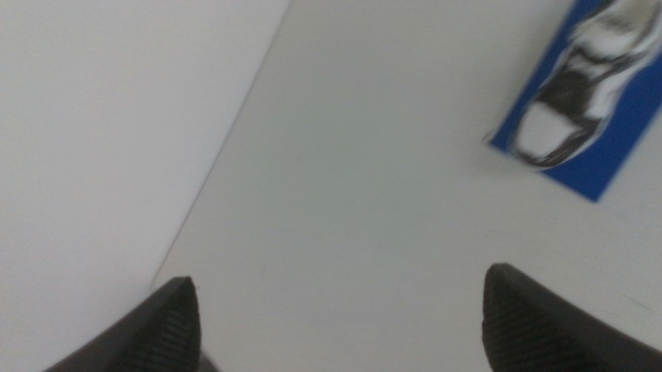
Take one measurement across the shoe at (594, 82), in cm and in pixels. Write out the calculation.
Real size ≈ 5.4 cm
Opposite edges: (559, 57), (617, 99)
Apparent size = sqrt((617 - 559)^2 + (99 - 57)^2) = 72 px
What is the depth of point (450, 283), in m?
0.434
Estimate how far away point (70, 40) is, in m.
0.419
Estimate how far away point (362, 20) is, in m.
0.518
